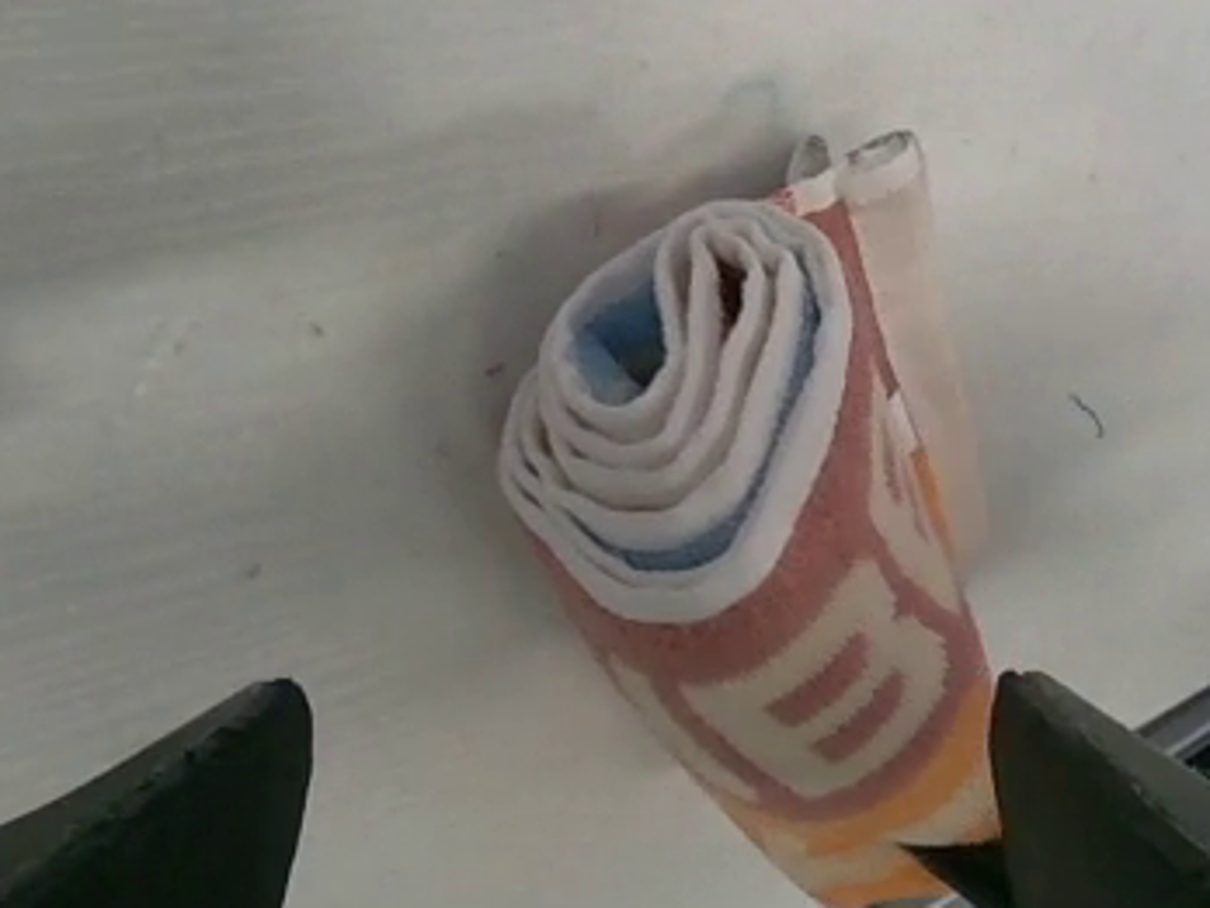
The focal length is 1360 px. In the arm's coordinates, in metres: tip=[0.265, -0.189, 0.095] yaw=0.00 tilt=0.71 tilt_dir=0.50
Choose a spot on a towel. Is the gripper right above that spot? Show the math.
Towel: at (742, 450)
Spot straight below the gripper: (330, 394)
Error right in the image: about 0.033 m
Error up in the image: about 0.007 m, after correcting for the viewing angle (in raw pixels, the point is below the landing spot)
Image right, in the arm's axes = (cos(yaw), sin(yaw)) = (cos(0.00), sin(0.00)) = (1.000, 0.000)
Image up, in the arm's axes = (-sin(yaw), cos(yaw)) = (0.000, 1.000)
Move = error right * image right + error up * image up = 0.033 * (1.000, 0.000) + 0.007 * (0.000, 1.000) = (0.033, 0.007) m
Goal = tip + move = (0.265, -0.189) + (0.033, 0.007) = (0.298, -0.182) m
Distance to move = sqrt(0.033^2 + 0.007^2) = 0.034 m
Lined up (within 0.02 m)? 0.034 >= 0.02, so no
